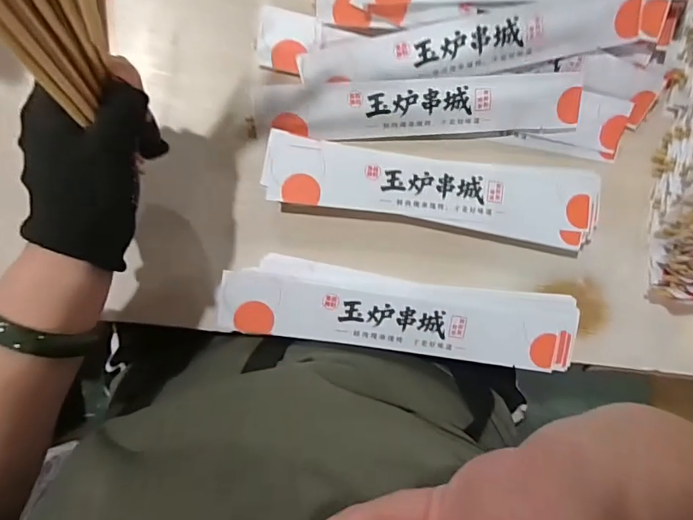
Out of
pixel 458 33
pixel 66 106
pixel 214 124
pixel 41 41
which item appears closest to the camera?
pixel 41 41

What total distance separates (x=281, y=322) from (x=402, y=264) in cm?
11.6

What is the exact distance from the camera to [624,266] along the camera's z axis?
1.331ft

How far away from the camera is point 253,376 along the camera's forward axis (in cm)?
34.4

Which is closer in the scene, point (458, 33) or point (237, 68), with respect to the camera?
point (458, 33)

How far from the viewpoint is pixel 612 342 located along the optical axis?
0.417 m

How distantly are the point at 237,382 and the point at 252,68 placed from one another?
25.7cm

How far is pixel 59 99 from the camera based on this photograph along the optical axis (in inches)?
10.55

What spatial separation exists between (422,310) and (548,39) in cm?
24.4

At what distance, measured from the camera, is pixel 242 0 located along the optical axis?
0.392m

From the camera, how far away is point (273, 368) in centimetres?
35.2

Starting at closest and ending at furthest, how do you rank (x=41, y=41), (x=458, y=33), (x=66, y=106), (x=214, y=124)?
(x=41, y=41) < (x=66, y=106) < (x=458, y=33) < (x=214, y=124)

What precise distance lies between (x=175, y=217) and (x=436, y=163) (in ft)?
0.738

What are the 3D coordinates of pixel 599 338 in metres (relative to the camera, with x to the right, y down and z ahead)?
(0.245, 0.076, 0.415)

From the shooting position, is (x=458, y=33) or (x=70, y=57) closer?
(x=70, y=57)

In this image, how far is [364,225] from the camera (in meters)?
0.391

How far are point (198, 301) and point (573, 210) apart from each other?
1.099 ft

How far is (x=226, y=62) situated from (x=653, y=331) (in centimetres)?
46.8

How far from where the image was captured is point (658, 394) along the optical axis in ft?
3.150

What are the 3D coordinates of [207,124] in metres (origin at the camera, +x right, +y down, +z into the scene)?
(-0.115, -0.113, 0.390)

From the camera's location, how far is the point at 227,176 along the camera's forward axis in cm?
39.3

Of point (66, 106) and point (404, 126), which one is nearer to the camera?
point (66, 106)

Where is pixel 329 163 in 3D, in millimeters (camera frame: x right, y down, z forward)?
(-13, -80, 375)
